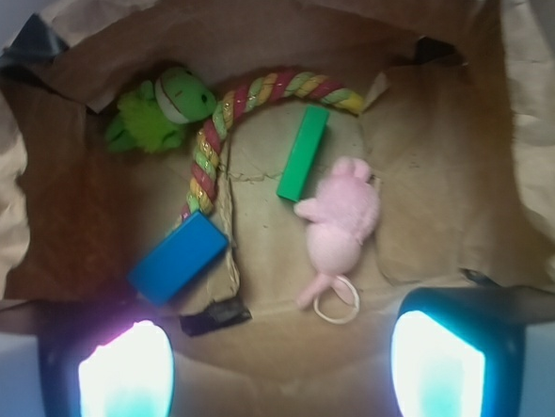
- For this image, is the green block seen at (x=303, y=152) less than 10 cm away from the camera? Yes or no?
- no
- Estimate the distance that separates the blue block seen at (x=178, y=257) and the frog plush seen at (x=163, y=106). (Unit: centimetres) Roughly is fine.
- 10 cm
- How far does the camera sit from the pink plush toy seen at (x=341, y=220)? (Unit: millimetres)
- 188 mm
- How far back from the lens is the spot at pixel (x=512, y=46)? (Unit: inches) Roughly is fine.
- 4 in
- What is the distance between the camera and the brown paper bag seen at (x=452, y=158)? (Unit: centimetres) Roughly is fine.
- 21 cm
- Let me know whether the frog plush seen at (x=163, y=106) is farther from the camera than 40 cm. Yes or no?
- no
